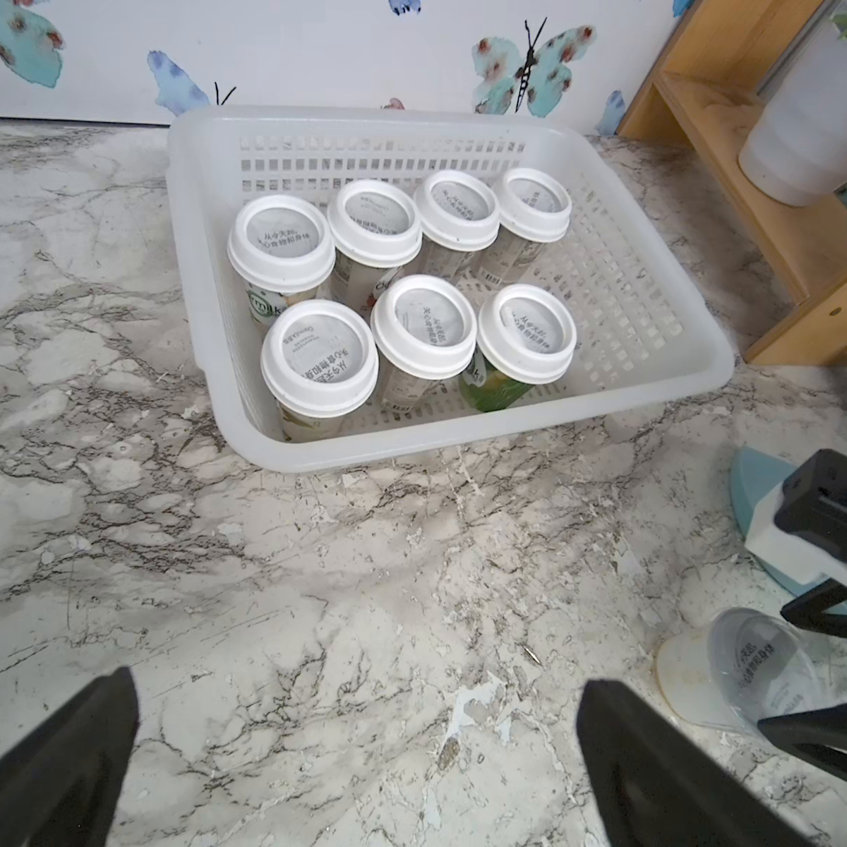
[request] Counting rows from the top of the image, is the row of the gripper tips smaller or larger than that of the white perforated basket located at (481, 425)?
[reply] larger
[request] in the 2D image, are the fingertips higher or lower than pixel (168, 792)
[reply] higher
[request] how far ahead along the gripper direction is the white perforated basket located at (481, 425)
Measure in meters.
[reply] 0.16
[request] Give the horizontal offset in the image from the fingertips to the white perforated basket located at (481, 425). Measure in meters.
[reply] 0.07 to the right
